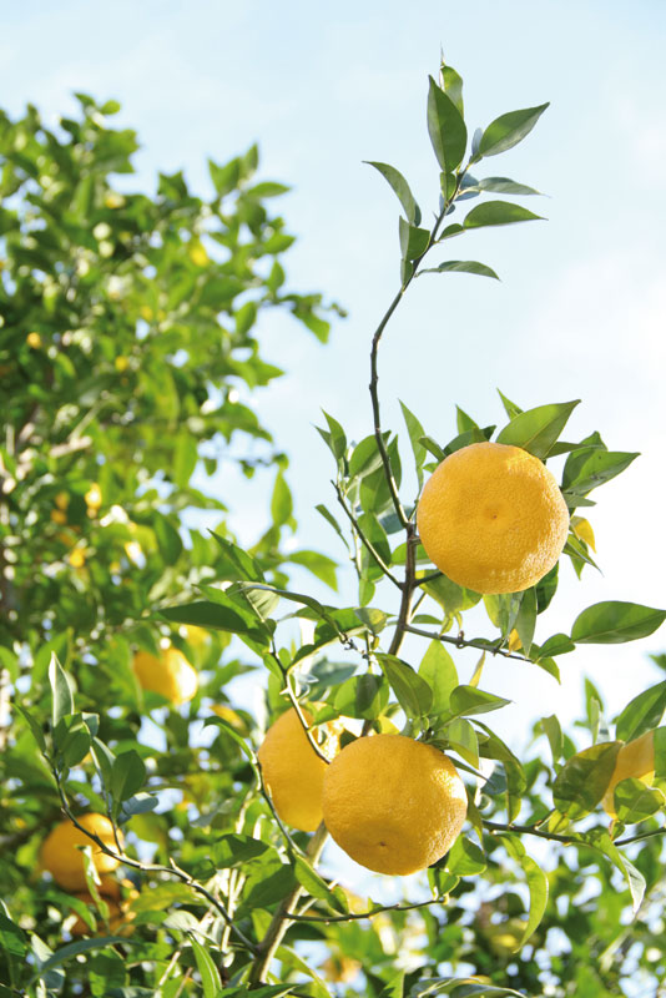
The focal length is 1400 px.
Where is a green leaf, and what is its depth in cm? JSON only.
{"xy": [218, 619], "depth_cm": 74.5}
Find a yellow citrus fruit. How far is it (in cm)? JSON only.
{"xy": [493, 518], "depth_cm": 67.4}
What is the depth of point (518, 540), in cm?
66.7
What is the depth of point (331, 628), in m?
0.743
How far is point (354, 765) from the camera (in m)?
0.680
